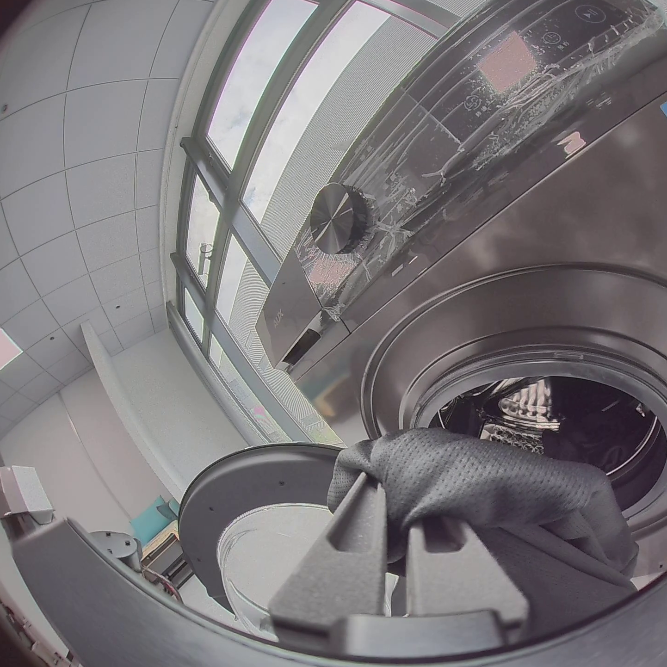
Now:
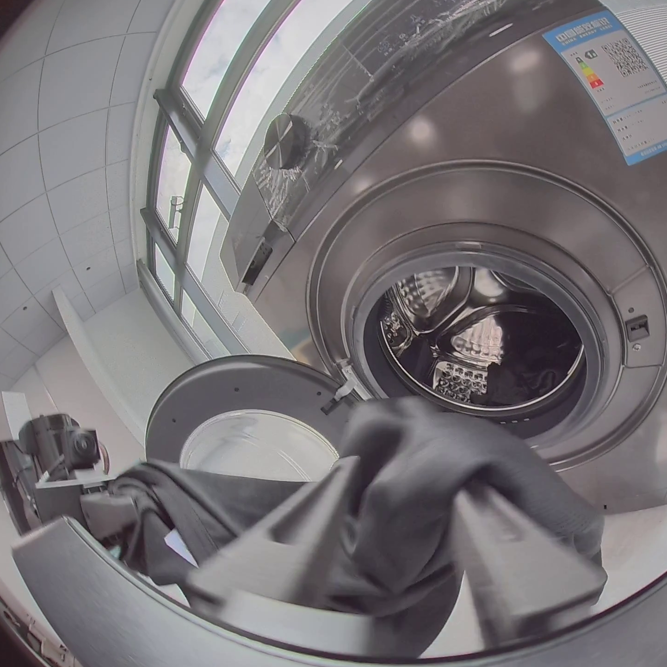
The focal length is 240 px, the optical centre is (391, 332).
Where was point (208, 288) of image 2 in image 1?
[235, 331]
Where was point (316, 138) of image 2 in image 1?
[382, 219]
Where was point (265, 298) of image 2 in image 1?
[309, 379]
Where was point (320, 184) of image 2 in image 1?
[385, 278]
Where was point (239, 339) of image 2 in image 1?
[265, 382]
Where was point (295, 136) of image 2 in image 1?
[355, 217]
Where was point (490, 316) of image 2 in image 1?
[542, 380]
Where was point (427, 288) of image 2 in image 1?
hidden
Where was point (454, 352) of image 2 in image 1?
[503, 415]
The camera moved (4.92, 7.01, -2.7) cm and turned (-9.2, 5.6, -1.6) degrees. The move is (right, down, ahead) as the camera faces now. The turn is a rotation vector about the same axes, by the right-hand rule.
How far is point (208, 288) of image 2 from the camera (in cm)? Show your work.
Match in image 1: (235, 331)
Lens distortion: too large to triangulate
Estimated depth ≈ 210.5 cm
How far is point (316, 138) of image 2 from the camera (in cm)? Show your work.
Match in image 1: (382, 219)
Lens distortion: too large to triangulate
Estimated depth ≈ 18.0 cm
